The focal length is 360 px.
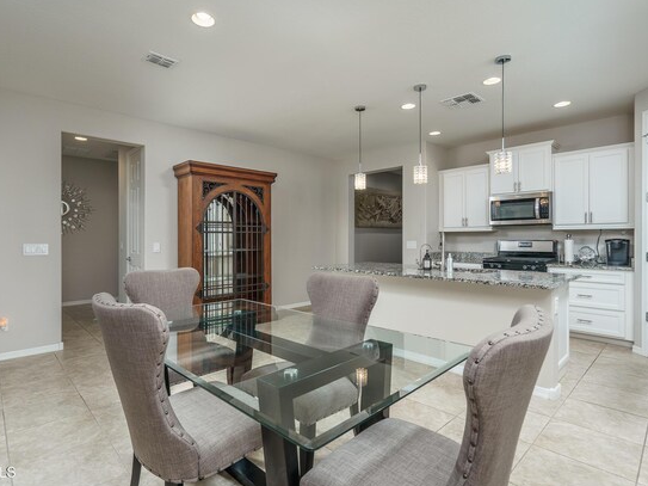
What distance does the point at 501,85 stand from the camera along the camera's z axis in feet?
11.2

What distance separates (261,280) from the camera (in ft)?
15.8

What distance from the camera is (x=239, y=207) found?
4.58 m

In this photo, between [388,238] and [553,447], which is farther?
[388,238]

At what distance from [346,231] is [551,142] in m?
3.21

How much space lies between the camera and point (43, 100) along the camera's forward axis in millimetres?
3548

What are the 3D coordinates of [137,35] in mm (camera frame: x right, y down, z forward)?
(-1315, -1465, 2463)

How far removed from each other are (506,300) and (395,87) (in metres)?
2.15

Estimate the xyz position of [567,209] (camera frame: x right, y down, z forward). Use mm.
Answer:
(2955, -409, 4455)

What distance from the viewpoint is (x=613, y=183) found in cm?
414

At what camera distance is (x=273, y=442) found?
1177mm

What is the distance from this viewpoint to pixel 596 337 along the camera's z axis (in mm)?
4274

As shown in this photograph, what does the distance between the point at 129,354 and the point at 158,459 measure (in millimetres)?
402

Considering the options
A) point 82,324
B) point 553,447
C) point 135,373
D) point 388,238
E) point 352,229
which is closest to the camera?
point 135,373

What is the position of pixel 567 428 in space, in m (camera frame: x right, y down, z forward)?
(1.53, 1.16, 2.32)

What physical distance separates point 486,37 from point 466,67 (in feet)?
1.48

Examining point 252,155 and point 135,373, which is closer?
point 135,373

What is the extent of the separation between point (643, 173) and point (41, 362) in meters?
6.14

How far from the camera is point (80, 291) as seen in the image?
20.7ft

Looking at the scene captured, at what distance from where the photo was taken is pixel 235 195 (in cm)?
454

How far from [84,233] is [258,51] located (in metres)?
5.40

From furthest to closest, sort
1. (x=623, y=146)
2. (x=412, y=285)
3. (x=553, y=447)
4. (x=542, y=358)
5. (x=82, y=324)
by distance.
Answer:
(x=82, y=324)
(x=623, y=146)
(x=412, y=285)
(x=553, y=447)
(x=542, y=358)

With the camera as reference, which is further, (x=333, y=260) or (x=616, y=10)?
(x=333, y=260)
